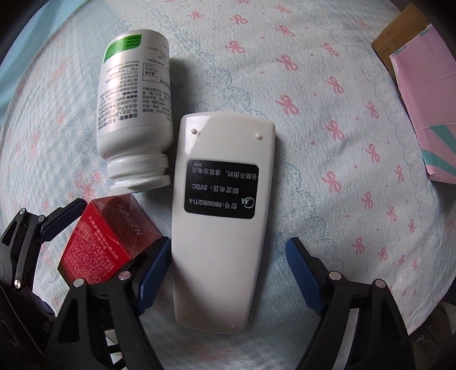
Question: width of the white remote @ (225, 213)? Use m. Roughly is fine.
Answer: The white remote @ (225, 213) is approximately 0.05 m in width.

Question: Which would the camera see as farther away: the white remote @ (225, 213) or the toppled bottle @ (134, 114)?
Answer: In terms of distance to the camera, between the white remote @ (225, 213) and the toppled bottle @ (134, 114) the larger belongs to the white remote.

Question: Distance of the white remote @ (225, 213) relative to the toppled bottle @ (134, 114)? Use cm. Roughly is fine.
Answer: The estimated distance from the white remote @ (225, 213) to the toppled bottle @ (134, 114) is 7 cm.

